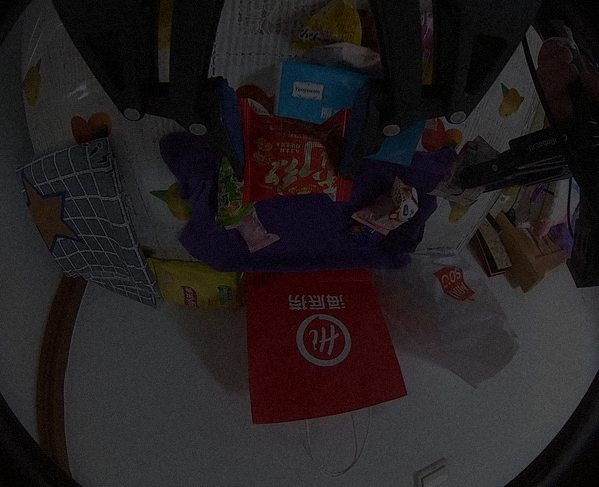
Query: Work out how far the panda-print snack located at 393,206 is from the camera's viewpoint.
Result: The camera is 11.4 inches from the panda-print snack located at 393,206.
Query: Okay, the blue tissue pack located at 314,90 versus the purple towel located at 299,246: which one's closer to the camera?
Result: The blue tissue pack.
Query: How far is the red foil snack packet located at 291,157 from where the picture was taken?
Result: Its depth is about 3.9 inches.
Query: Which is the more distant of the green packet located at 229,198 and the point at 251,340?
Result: The point at 251,340 is more distant.
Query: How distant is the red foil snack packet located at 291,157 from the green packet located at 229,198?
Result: Around 6.4 inches, point to point.
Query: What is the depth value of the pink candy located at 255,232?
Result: Estimated at 12.7 inches.
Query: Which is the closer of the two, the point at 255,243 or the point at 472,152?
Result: Closer: the point at 472,152
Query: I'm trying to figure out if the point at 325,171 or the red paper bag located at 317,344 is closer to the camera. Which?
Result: The point at 325,171 is nearer.
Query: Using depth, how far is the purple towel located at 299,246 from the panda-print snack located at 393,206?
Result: Around 6.7 inches, point to point.
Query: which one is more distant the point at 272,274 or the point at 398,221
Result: The point at 272,274, it's more distant.
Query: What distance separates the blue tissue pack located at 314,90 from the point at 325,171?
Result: The distance is about 4.4 inches.
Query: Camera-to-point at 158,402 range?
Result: 11.4 inches from the camera.
